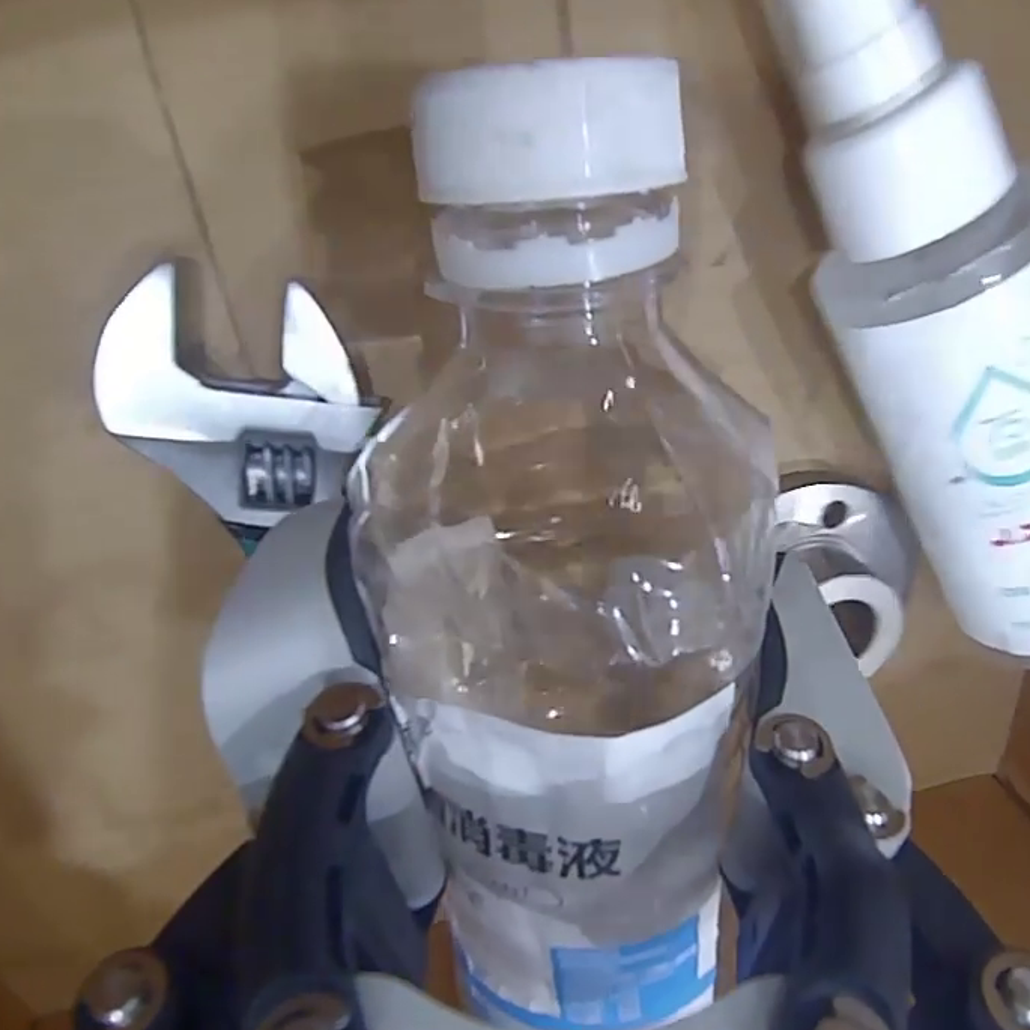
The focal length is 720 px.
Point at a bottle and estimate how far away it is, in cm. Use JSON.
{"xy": [563, 554], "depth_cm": 8.9}
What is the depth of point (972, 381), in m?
0.119
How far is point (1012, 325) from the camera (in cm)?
11.1
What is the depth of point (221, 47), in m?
0.106
